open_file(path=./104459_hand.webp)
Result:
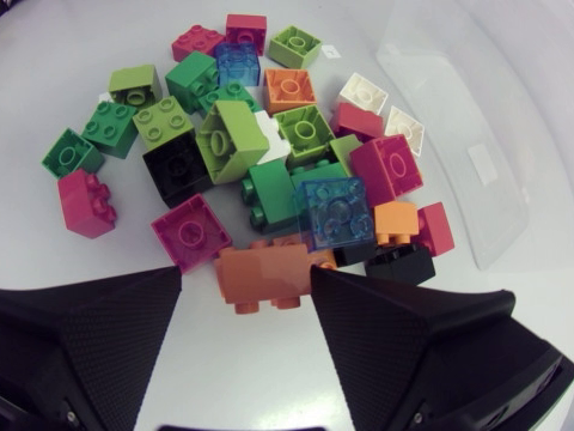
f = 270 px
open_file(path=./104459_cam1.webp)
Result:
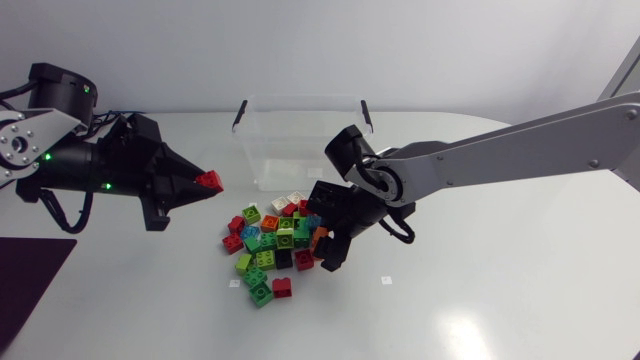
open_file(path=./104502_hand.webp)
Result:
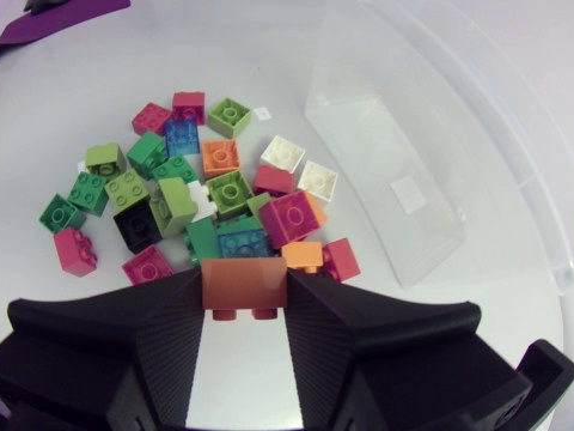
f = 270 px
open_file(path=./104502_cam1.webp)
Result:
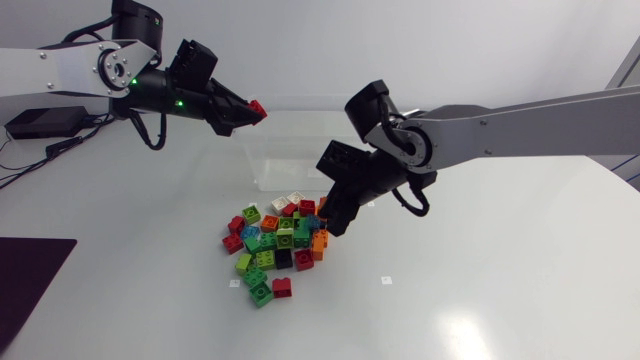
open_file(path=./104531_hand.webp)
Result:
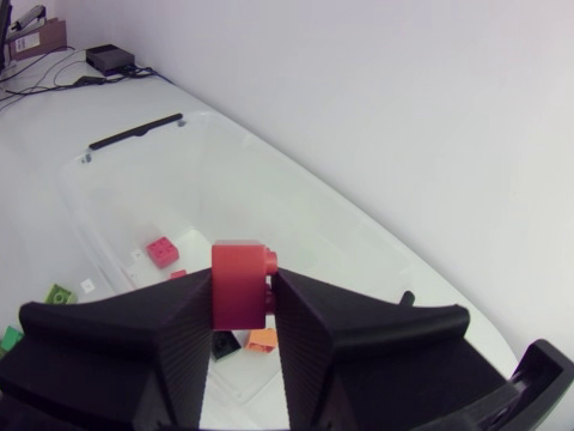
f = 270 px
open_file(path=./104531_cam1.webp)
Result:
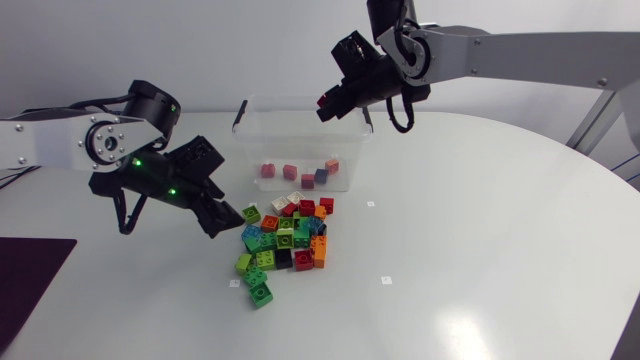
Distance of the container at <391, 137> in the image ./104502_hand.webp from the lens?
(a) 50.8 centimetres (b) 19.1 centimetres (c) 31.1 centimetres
b
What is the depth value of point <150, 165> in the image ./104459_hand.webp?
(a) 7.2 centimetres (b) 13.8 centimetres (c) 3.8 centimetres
b
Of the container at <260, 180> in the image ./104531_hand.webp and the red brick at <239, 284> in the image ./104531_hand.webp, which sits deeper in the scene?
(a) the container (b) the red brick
a
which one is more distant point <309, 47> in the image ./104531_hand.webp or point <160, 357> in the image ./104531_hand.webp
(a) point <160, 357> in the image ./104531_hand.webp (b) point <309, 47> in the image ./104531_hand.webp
b
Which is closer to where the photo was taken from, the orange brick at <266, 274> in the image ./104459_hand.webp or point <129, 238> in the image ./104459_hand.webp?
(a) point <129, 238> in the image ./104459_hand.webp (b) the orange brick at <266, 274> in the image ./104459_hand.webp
b
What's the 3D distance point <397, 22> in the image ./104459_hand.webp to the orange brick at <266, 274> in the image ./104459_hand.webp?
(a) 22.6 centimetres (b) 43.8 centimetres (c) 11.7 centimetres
a
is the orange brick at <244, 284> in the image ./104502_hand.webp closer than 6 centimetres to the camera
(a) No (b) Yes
a
